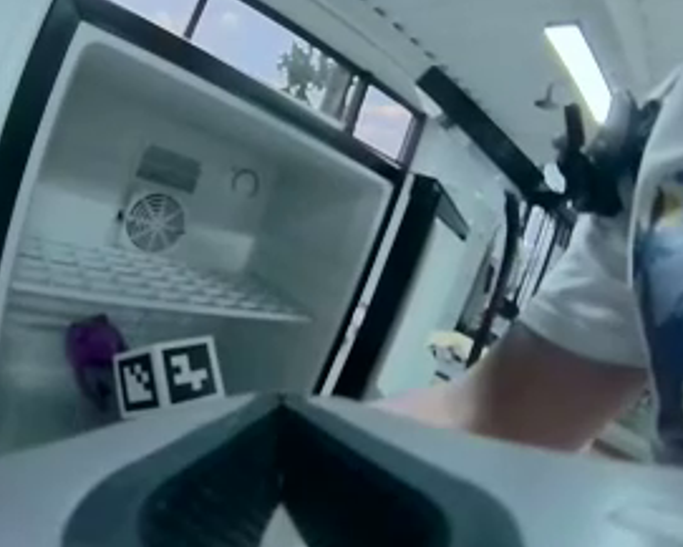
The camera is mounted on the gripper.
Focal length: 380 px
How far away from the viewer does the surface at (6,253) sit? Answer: ~18.4cm
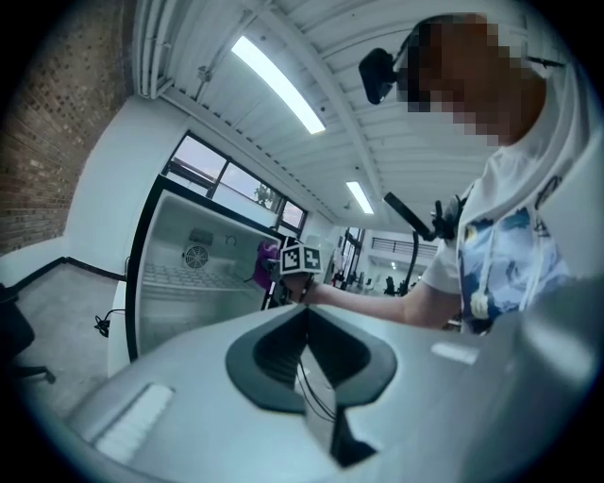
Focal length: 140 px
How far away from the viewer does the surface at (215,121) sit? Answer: ~160.7cm
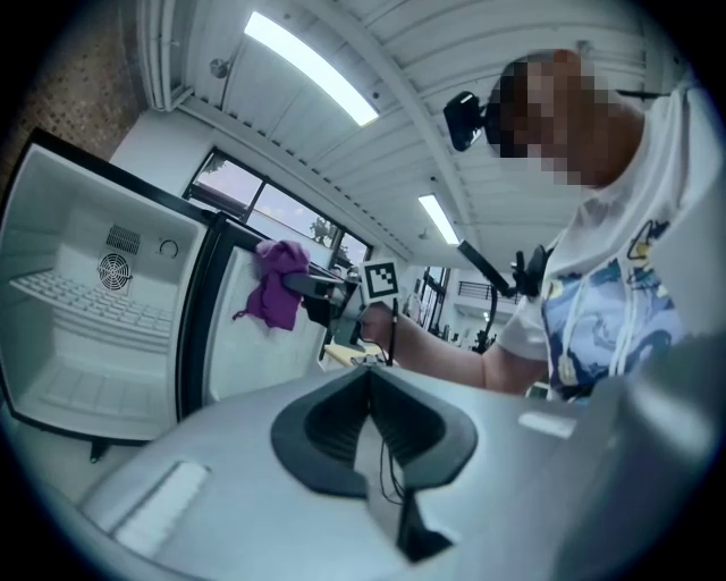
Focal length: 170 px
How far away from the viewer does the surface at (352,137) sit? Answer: ~145.9cm
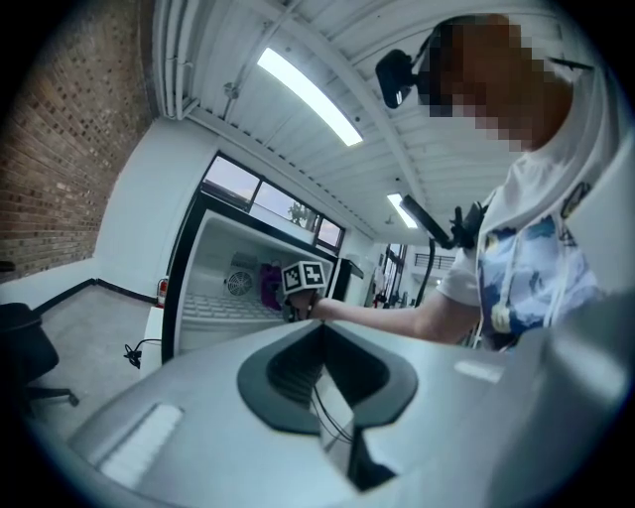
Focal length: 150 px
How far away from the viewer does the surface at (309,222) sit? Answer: ~320.6cm
